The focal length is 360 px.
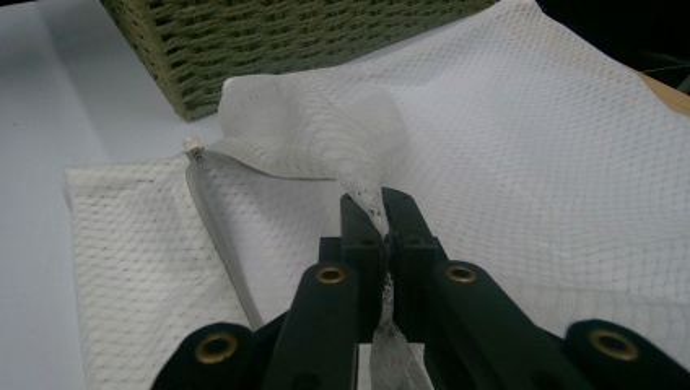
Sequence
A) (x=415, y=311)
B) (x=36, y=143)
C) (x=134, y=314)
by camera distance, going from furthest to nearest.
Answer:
1. (x=36, y=143)
2. (x=134, y=314)
3. (x=415, y=311)

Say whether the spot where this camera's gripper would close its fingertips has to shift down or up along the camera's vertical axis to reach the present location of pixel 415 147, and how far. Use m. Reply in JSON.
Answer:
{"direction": "up", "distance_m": 0.041}

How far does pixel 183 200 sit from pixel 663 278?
278 mm

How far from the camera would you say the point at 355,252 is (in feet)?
0.263

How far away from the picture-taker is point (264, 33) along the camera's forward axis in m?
0.260

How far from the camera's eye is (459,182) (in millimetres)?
239

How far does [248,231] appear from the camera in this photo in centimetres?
20.5

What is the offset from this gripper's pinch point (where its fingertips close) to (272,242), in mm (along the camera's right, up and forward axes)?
(-49, -21, 88)

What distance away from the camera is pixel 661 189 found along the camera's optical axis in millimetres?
239

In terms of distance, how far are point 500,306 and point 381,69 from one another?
264mm

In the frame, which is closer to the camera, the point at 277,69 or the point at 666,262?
the point at 666,262

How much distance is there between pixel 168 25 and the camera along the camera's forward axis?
21.9 centimetres

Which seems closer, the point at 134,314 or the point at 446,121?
the point at 134,314

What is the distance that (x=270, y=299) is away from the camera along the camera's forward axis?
18.6 cm

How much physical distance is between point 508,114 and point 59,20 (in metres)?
0.436

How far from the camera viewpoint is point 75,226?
0.213 meters

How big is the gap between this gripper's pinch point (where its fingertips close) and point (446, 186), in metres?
0.137

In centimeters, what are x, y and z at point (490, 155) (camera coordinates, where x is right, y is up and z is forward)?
(10.7, 2.9, 25.7)

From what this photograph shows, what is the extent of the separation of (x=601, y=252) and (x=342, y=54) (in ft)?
0.816

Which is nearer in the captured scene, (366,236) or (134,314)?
(366,236)

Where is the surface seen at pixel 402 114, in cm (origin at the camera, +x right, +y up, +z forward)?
(4.6, 6.3, 27.6)

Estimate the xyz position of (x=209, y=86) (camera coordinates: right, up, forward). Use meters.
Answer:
(-0.101, 0.080, 0.263)

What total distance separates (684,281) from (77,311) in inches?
12.90

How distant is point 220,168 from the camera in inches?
8.66

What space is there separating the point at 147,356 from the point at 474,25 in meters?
0.345

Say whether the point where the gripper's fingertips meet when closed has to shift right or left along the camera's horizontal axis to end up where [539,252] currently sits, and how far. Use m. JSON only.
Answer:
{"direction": "right", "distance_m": 0.105}

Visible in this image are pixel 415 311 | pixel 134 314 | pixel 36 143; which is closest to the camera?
pixel 415 311
